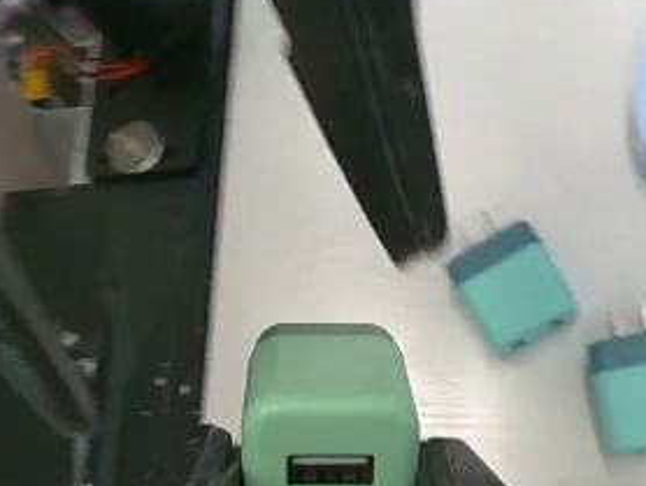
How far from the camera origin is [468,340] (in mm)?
406

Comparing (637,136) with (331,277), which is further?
(331,277)

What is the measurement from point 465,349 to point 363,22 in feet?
0.943

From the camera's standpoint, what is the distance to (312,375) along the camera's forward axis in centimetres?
13.4

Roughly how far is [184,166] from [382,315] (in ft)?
0.443

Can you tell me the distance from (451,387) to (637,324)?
0.276ft

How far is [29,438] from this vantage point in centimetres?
46.3

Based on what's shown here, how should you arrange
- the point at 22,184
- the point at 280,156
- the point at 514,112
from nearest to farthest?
the point at 514,112
the point at 280,156
the point at 22,184

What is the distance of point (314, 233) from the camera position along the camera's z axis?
1.477ft

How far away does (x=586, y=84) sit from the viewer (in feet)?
1.406

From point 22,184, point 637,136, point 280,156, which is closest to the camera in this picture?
point 637,136

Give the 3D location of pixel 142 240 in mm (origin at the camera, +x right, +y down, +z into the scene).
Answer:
(-93, 0, 481)

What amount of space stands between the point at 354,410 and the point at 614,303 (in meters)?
0.290

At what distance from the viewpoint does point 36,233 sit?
50.6 cm

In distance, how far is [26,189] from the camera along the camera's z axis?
1.700ft

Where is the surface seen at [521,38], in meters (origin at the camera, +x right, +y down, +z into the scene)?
(0.096, -0.098, 0.448)

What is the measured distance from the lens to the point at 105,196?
0.498m

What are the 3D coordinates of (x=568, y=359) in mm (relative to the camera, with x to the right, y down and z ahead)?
(106, 50, 388)

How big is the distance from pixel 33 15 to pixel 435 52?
0.244 meters

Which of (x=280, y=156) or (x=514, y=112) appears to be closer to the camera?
(x=514, y=112)

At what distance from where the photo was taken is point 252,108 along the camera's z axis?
488 mm

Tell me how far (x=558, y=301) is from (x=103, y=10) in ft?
0.882
